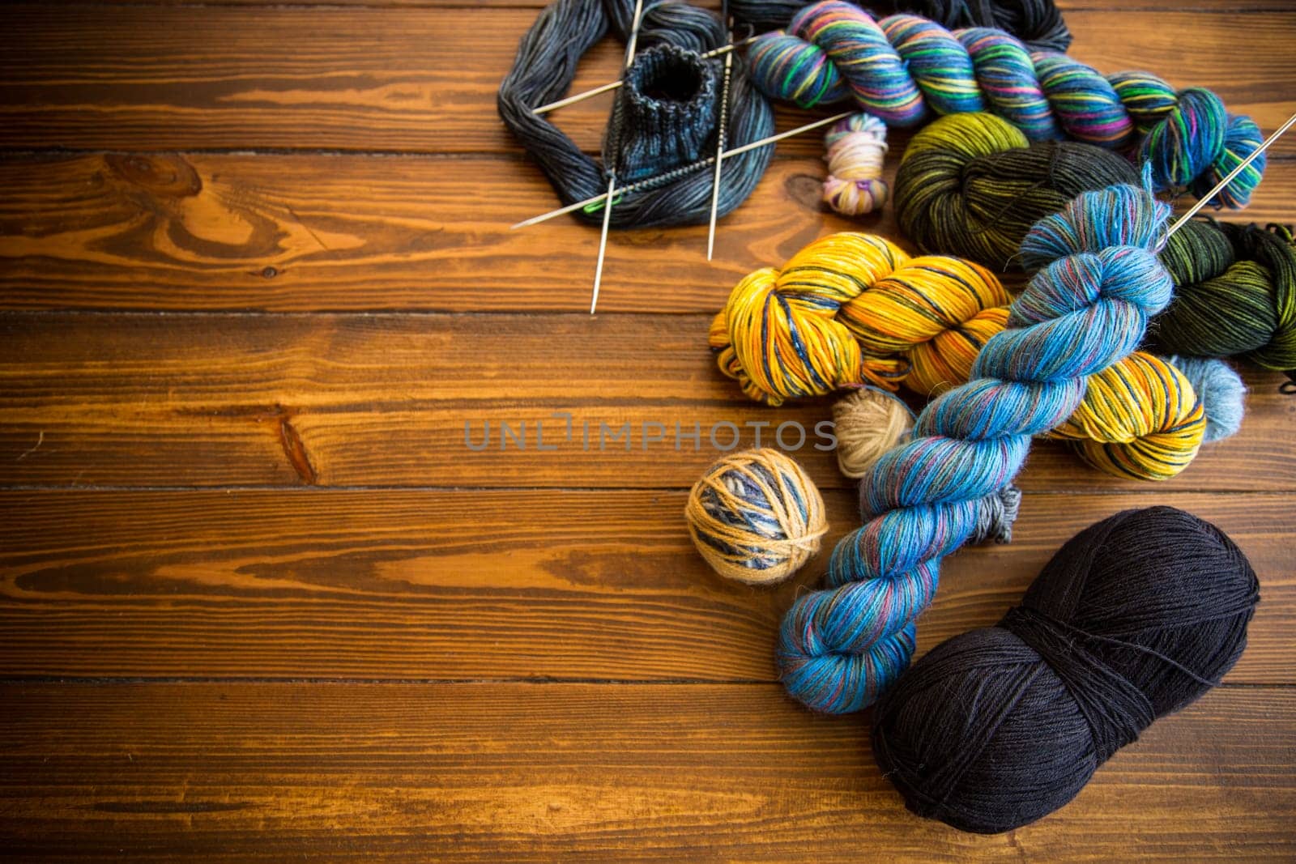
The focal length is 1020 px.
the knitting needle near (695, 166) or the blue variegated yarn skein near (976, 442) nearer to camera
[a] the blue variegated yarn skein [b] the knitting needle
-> a
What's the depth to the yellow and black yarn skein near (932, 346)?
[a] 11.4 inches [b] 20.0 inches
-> b
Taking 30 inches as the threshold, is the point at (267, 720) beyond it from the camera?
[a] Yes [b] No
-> b
